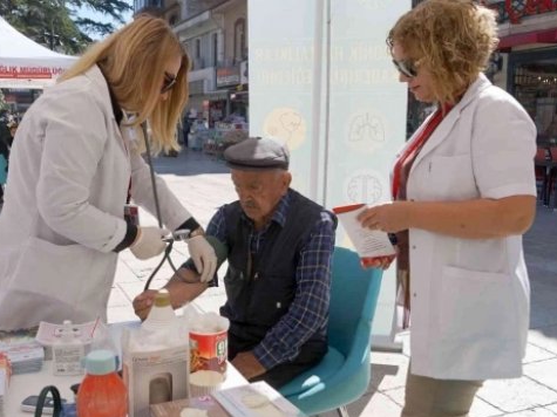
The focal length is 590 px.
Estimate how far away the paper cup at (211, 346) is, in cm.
143.2
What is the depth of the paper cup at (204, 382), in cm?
135.3
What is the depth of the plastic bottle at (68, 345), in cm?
152.5
